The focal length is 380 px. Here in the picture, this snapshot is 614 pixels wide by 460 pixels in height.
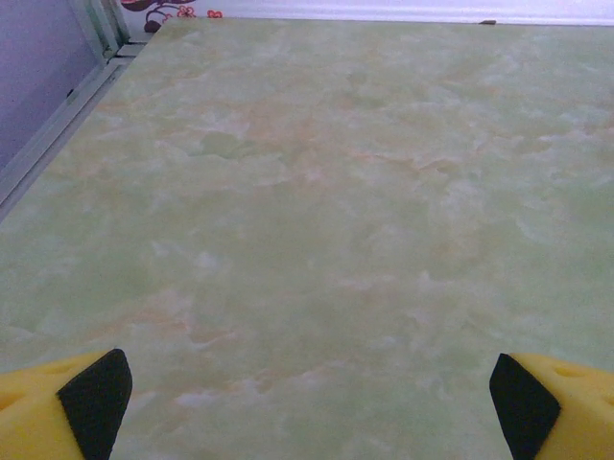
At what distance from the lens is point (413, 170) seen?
0.245 meters

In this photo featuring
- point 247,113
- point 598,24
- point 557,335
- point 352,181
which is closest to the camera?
point 557,335

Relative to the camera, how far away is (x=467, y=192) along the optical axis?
0.761 feet

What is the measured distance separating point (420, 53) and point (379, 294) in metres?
0.257

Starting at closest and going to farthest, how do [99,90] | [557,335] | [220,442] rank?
[220,442] < [557,335] < [99,90]

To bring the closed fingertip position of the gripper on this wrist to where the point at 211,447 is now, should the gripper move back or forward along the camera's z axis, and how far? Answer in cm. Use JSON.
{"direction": "forward", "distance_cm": 5.2}

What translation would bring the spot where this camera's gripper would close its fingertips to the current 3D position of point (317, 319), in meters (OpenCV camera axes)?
(0.004, 0.013, 0.086)

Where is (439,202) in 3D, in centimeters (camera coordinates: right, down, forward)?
(8.0, -1.6, 22.7)

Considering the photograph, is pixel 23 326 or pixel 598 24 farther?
pixel 598 24

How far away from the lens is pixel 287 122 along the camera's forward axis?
28.1 cm

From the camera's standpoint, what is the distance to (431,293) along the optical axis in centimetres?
18.8

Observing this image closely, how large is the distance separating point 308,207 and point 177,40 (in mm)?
261

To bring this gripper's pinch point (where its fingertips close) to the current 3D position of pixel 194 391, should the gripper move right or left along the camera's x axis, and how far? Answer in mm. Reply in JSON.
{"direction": "left", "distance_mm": 49}

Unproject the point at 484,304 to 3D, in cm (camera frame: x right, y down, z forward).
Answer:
(8.7, 3.7, 18.4)

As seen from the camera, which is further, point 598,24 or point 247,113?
point 598,24

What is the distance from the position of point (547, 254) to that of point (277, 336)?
15.0 cm

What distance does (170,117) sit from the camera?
0.289 meters

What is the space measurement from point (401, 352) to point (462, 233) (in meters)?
0.081

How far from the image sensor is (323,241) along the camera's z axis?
210 mm

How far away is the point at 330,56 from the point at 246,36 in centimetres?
9.3

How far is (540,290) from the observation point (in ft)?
0.616

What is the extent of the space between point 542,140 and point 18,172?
380 millimetres

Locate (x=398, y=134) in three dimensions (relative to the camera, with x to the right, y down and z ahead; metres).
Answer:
(0.065, -0.068, 0.269)

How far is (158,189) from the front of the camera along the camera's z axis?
23.9cm

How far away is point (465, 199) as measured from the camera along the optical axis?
0.228 m

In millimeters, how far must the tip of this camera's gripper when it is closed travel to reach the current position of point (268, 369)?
80

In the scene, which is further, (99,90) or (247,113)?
(99,90)
